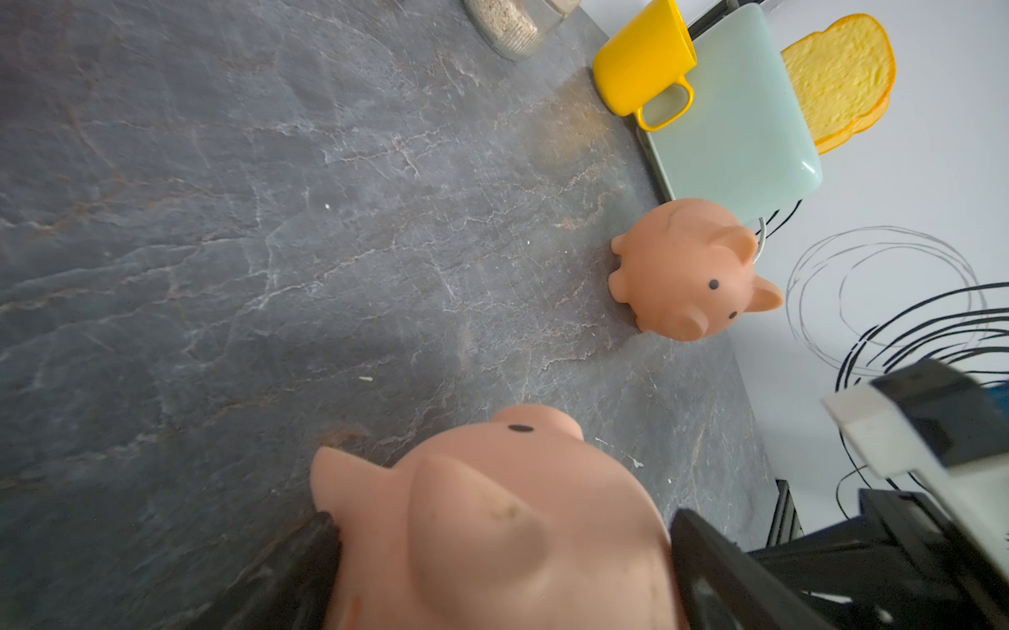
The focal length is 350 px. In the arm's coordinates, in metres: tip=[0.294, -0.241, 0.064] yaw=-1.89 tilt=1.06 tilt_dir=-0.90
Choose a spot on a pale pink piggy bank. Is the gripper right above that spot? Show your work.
Pale pink piggy bank: at (688, 281)
Going straight down, the gripper lands at: (387, 499)
Error right in the image ~ 0.196 m
Error up in the image ~ 0.130 m
Image right, in the arm's axes = (cos(yaw), sin(yaw)) = (cos(-1.89), sin(-1.89)) = (-0.314, -0.949)
Image up, in the arm's axes = (-sin(yaw), cos(yaw)) = (0.949, -0.314)
Move = error right * image right + error up * image up = 0.196 * (-0.314, -0.949) + 0.130 * (0.949, -0.314) = (0.062, -0.227) m
Target = tip + move = (0.294, -0.241) + (0.062, -0.227) = (0.356, -0.468) m
Distance to move = sqrt(0.062**2 + (-0.227)**2) = 0.235 m
Lined up (within 0.02 m)? 0.235 >= 0.02, so no
